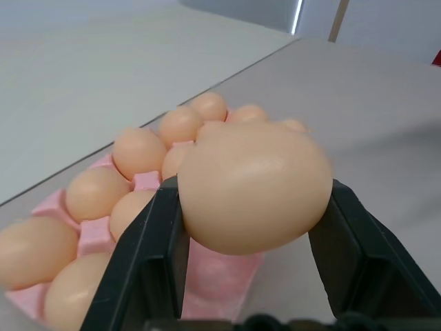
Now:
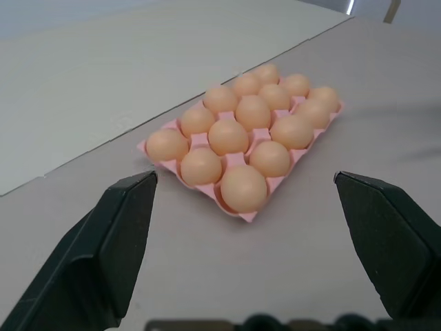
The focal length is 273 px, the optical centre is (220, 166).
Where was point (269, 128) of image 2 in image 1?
hidden
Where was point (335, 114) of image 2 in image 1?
hidden
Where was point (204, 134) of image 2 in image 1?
[104, 219]
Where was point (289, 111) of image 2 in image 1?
hidden
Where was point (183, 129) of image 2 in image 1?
[70, 210]
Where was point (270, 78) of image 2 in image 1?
[214, 112]
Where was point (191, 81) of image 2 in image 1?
[107, 120]
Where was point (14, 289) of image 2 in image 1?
out of view
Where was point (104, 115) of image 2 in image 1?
out of view
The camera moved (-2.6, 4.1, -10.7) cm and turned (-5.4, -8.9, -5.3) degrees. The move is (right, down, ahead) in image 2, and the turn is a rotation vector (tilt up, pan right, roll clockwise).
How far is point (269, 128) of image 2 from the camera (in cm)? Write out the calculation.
Same point in image 1: hidden, so can't triangulate
Estimated depth ≈ 29.2 cm
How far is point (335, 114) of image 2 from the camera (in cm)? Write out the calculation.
Same point in image 1: hidden, so can't triangulate
Estimated depth ≈ 31.3 cm
